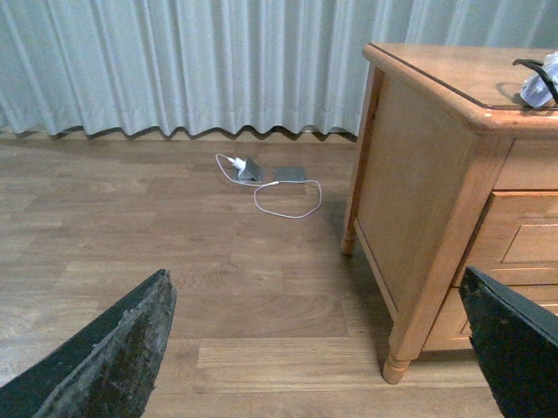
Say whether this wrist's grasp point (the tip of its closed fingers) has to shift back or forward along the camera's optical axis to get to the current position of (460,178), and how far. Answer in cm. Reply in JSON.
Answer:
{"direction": "forward", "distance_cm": 28.3}

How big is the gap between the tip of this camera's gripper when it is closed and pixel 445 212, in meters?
0.373

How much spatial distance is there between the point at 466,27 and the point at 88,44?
1502 millimetres

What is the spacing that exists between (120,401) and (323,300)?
77.0 centimetres

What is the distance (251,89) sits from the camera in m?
1.509

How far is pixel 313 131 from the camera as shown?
5.557ft

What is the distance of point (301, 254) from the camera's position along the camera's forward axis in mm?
953

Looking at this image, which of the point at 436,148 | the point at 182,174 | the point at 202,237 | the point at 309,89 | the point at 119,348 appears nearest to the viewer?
the point at 119,348

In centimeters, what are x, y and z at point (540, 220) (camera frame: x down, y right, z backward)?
(0.8, 31.7, -41.7)

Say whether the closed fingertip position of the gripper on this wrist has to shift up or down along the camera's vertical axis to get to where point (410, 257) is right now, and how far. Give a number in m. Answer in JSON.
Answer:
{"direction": "down", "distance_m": 0.045}

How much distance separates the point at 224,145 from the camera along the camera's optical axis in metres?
1.548

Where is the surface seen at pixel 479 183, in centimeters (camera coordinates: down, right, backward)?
(-3.4, 22.1, -38.1)

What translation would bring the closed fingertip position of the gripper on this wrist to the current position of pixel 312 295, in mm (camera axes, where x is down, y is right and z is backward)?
(173, 71, -727)

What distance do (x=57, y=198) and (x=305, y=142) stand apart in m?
1.030

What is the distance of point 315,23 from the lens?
4.525 ft

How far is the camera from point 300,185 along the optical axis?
1.279 metres

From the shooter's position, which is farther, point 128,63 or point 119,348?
point 128,63

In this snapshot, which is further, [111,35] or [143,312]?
[111,35]

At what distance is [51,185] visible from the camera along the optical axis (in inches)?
47.32

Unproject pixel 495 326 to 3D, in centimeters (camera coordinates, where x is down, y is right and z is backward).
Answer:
(2.7, 5.2, -8.3)

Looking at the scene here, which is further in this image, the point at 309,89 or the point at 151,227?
the point at 309,89

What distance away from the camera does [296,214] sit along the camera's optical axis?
3.659 feet

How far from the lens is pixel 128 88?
1458 mm

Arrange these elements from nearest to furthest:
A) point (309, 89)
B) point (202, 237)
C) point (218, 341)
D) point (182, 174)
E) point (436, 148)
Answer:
point (436, 148) → point (218, 341) → point (202, 237) → point (182, 174) → point (309, 89)

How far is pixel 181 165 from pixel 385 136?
0.937 meters

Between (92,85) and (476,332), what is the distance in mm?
1679

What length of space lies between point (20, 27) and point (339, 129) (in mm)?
1343
